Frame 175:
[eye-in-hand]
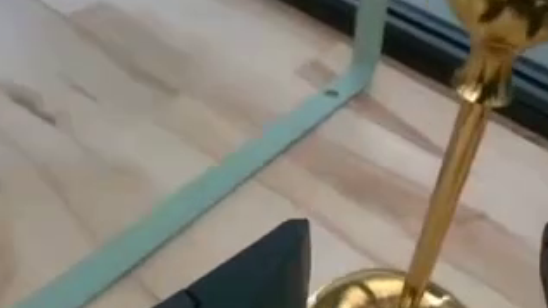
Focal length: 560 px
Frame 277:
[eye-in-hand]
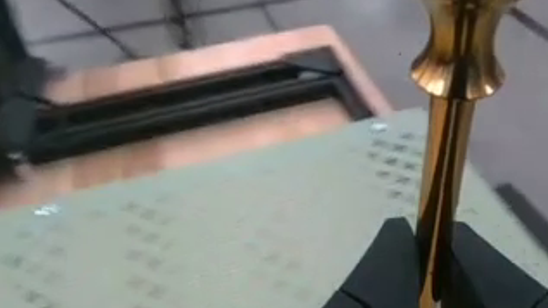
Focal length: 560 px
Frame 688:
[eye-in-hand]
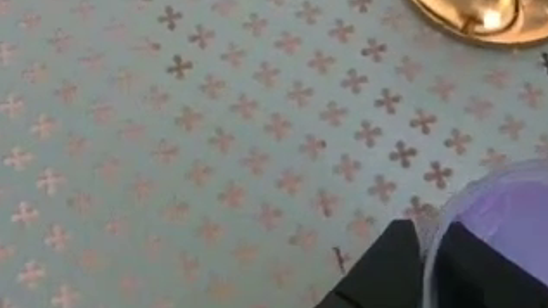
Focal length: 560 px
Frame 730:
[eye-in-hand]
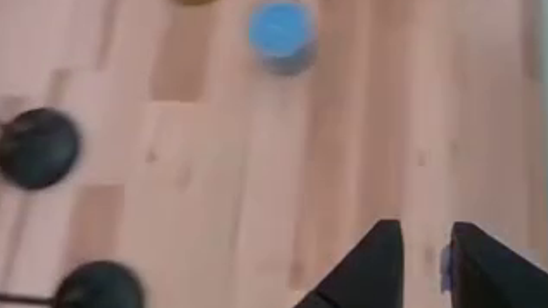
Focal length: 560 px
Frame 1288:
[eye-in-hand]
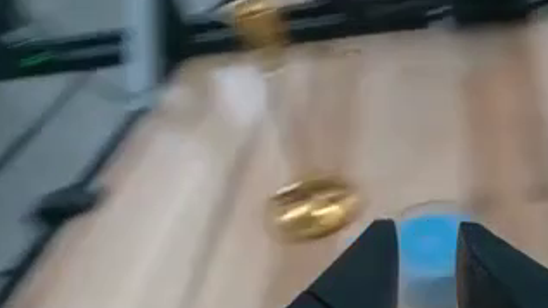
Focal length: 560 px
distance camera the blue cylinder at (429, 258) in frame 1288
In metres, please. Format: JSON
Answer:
{"value_m": 0.298}
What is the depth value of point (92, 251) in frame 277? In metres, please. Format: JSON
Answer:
{"value_m": 0.262}
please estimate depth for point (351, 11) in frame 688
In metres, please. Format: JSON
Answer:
{"value_m": 0.162}
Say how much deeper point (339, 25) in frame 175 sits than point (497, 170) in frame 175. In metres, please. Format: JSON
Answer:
{"value_m": 0.075}
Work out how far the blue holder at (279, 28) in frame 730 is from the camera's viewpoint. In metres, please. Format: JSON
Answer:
{"value_m": 0.445}
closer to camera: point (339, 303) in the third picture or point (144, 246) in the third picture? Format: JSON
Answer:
{"value": "point (339, 303) in the third picture"}
